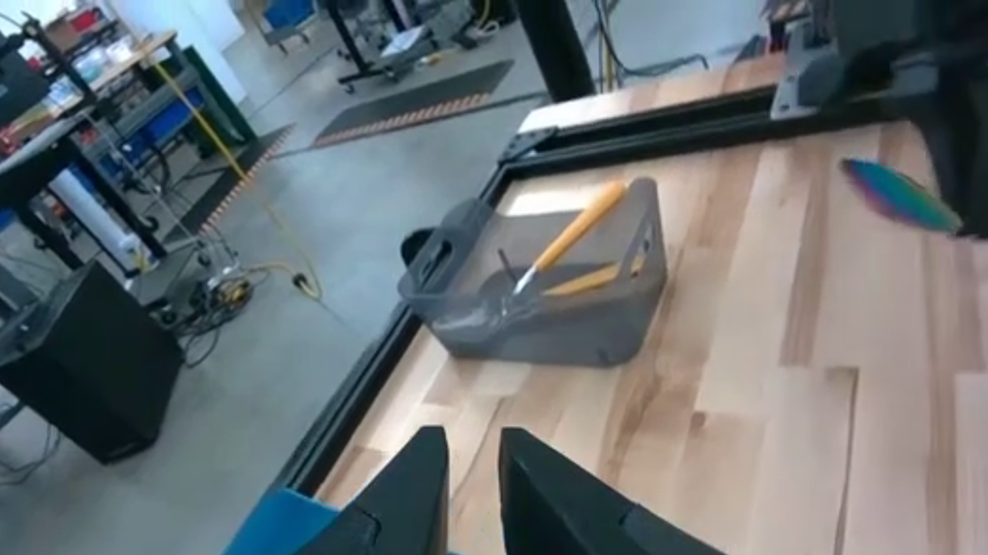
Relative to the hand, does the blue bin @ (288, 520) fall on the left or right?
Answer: left
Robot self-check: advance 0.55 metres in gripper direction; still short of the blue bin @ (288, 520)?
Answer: no
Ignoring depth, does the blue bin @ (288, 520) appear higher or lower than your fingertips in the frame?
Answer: lower
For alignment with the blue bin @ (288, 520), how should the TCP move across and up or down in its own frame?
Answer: left: 0.101 metres and down: 0.205 metres
